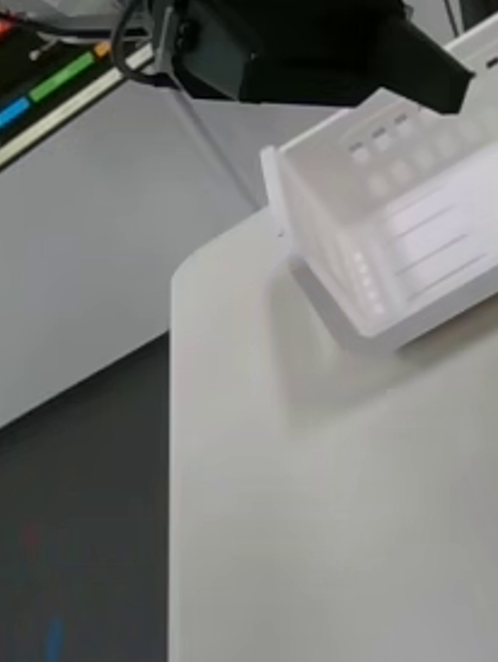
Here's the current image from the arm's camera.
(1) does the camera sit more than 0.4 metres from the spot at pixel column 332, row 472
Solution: Yep.
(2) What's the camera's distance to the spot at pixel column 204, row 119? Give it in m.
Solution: 2.58 metres.
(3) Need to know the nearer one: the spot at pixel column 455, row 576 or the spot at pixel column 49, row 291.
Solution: The spot at pixel column 455, row 576.
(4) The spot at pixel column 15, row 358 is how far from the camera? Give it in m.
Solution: 2.94 metres.
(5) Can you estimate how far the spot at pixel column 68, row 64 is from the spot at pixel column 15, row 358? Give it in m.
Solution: 1.21 metres.
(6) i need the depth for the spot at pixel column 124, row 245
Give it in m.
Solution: 2.78 metres.
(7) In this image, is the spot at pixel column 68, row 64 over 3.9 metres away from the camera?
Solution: Nope.
